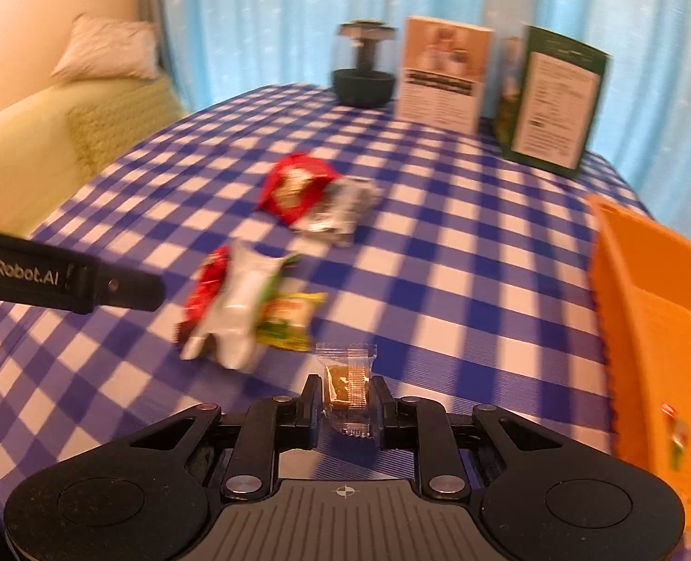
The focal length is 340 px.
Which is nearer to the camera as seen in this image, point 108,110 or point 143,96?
point 108,110

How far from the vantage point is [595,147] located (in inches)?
22.72

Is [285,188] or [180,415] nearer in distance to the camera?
[180,415]

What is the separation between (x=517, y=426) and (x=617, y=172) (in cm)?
68.6

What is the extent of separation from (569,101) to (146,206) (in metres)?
0.533

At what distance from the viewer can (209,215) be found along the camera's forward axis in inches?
12.07

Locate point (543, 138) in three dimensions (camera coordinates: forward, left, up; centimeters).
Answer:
(39.5, -27.3, 20.0)

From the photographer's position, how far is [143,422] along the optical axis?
159 millimetres

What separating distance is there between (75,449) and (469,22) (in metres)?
0.987

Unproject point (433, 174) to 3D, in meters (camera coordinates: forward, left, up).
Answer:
(0.374, -0.100, 0.122)

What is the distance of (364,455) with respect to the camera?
6.16 inches

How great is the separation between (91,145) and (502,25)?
4.072ft

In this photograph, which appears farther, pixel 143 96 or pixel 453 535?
pixel 143 96

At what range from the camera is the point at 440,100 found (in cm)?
48.8

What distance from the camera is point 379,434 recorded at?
0.300 feet

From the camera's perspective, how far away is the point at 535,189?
0.367m

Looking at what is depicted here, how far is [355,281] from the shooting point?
247 mm

